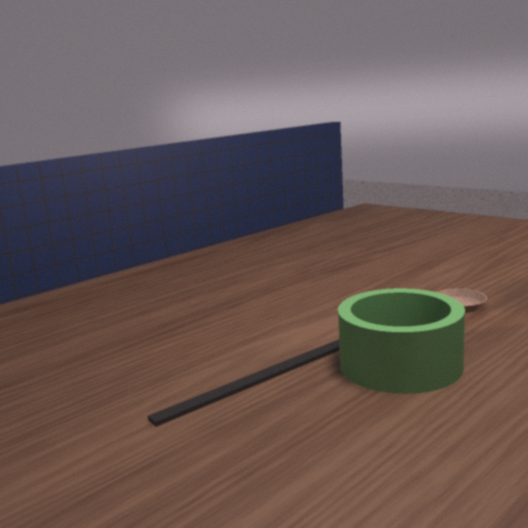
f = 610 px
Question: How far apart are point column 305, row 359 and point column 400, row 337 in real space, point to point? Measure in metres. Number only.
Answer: 0.097

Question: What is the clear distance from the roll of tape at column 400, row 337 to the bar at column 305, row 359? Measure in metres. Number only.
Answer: 0.007

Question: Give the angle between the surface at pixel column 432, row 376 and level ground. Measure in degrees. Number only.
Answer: 90

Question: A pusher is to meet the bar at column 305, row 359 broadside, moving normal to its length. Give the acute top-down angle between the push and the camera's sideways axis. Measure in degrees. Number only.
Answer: 54

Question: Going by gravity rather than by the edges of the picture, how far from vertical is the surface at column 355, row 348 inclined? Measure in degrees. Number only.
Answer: 0

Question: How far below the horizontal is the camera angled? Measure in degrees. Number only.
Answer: 16

